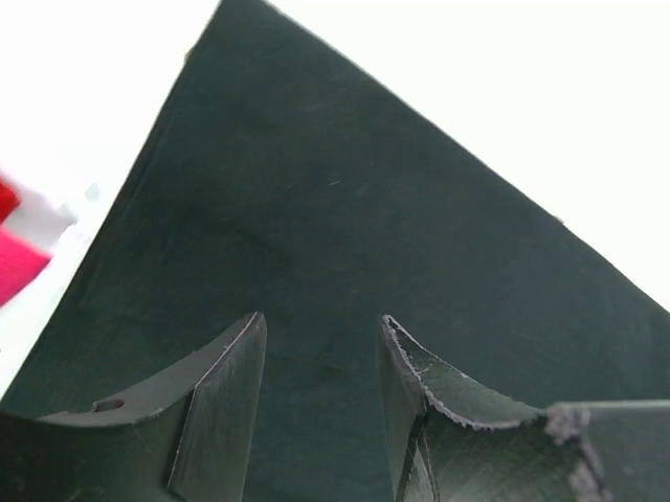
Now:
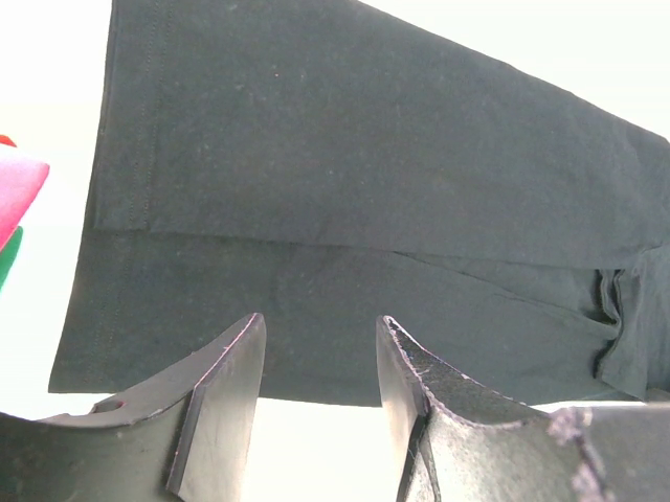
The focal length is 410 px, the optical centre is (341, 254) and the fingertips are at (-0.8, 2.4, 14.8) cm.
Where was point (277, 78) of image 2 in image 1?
[333, 187]
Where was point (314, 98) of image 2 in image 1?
[364, 214]
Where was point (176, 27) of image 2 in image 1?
[244, 113]
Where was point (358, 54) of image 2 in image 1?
[424, 183]
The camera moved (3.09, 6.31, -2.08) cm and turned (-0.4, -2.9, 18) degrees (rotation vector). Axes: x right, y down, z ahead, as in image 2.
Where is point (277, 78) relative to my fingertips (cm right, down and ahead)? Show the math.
Match in image 1: (333, 187)
Lens distortion: small
With the camera's turn undone = (333, 187) rotated by (0.4, 2.9, -18) degrees = (333, 187)
Disparity in y = 187 - 78 = 109 px
Pixels from centre = 187 - 254 = -67 px
Depth = (focal length * move down - pixels from centre * move ahead) / disparity = (410 * 6.31 - (-67) * (-2.08)) / 109 = (2587.1 - 139.36) / 109 = 2447.74 / 109 = 22.5 cm
Right of the camera = (x - centre x) * depth / focal length = (277 - 341) * 22.5 / 410 = -3.5 cm
Down from the camera = (y - centre y) * depth / focal length = (78 - 254) * 22.5 / 410 = -9.7 cm
From the fingertips = (right, down, depth) - fingertips = (-3.5, -9.7, 22.5) - (-0.8, 2.4, 14.8) = (-2.7, -12.1, 7.7) cm
Would the fingertips close on that exact spot? no
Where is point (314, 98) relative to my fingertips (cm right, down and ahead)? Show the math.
Match in image 1: (364, 214)
Lens distortion: small
With the camera's turn undone = (364, 214) rotated by (0.4, 2.9, -18) degrees = (371, 203)
Disparity in y = 203 - 98 = 105 px
Pixels from centre = 203 - 254 = -51 px
Depth = (focal length * move down - pixels from centre * move ahead) / disparity = (410 * 6.31 - (-51) * (-2.08)) / 105 = (2587.1 - 106.08) / 105 = 2481.02 / 105 = 23.6 cm
Right of the camera = (x - centre x) * depth / focal length = (314 - 341) * 23.6 / 410 = -1.6 cm
Down from the camera = (y - centre y) * depth / focal length = (98 - 254) * 23.6 / 410 = -9.0 cm
From the fingertips = (right, down, depth) - fingertips = (-1.6, -9.0, 23.6) - (-0.8, 2.4, 14.8) = (-0.8, -11.4, 8.8) cm
Would the fingertips close on that exact spot? no
